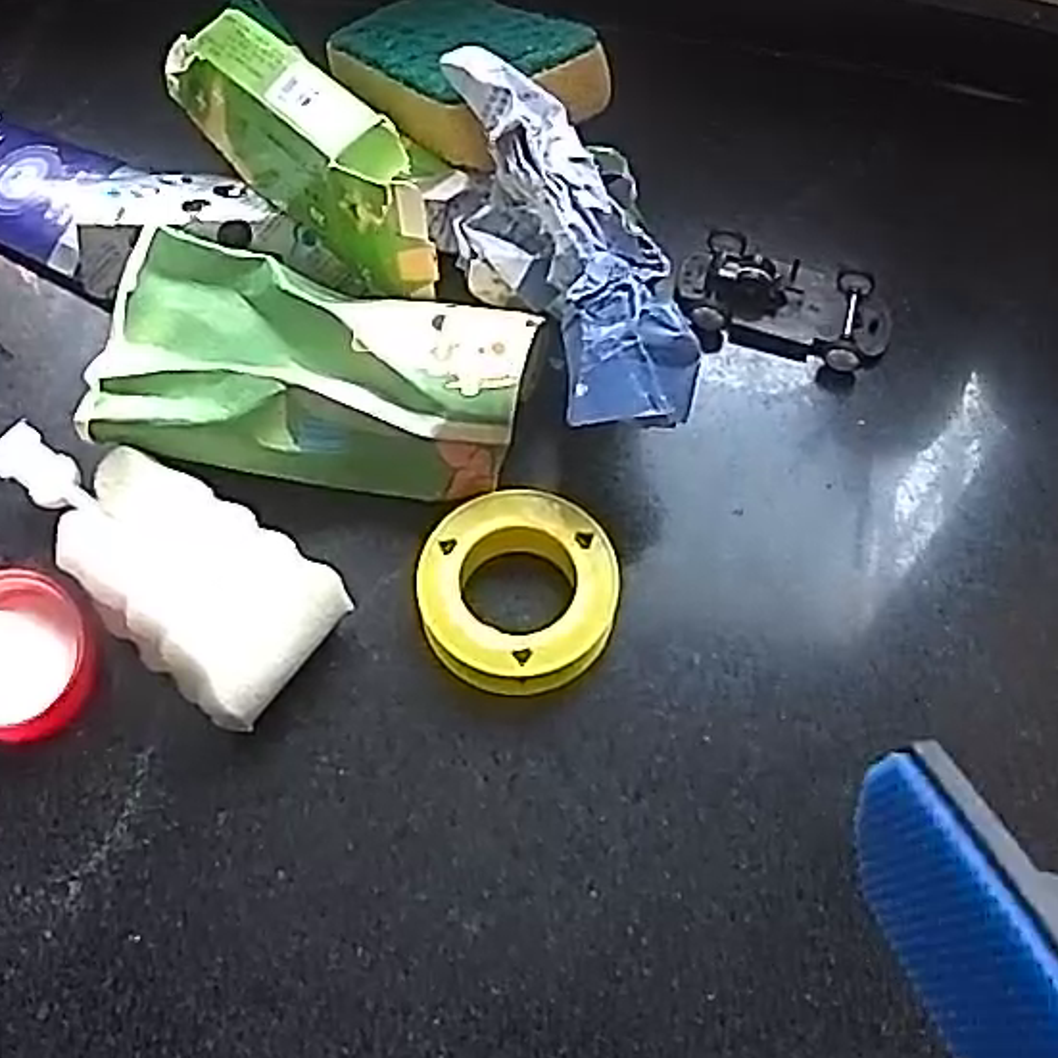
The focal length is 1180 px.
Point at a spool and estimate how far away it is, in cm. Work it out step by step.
Pixel: (484, 529)
Edges: (516, 490), (516, 696)
Span in the image = 696 − 490 = 206 px
True span ≈ 6.0 cm
Depth = focal length × true span ÷ span in the image = 1180 × 6.0 ÷ 206 = 34.4 cm
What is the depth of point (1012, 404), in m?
0.354
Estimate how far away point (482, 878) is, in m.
0.302
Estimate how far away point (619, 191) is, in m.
0.355
